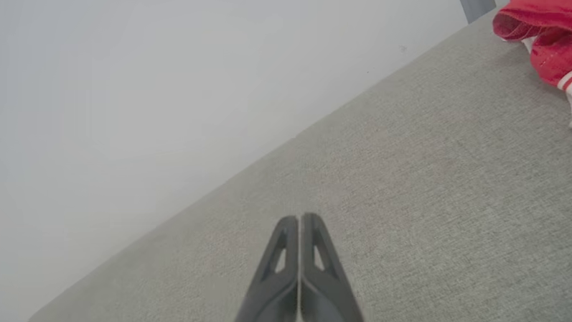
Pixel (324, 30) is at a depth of 537 millimetres.
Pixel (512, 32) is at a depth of 251 millimetres.
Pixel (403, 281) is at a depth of 198 millimetres.
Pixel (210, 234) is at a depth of 360 millimetres.
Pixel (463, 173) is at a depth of 223 millimetres.
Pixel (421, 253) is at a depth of 203 millimetres.
